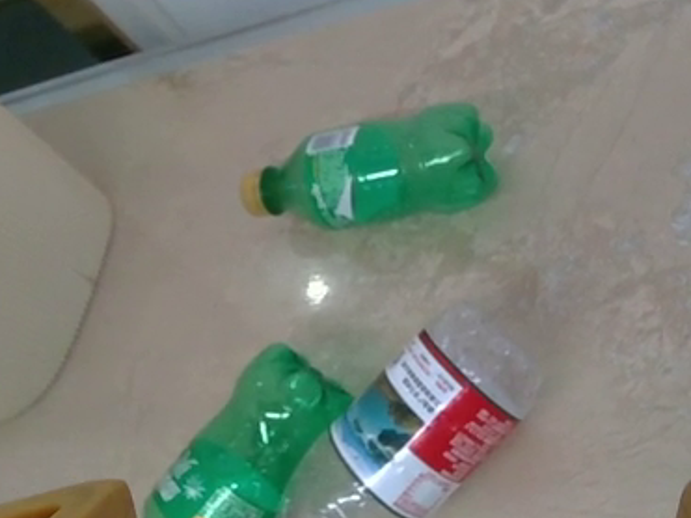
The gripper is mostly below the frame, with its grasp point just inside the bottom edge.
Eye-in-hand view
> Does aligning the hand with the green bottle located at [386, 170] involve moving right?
No
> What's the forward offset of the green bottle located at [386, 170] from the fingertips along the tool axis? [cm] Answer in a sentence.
I'd say 31.9cm.
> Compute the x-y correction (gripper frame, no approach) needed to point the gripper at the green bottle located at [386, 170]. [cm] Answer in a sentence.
Shift 1.2cm to the left and 7.3cm down.
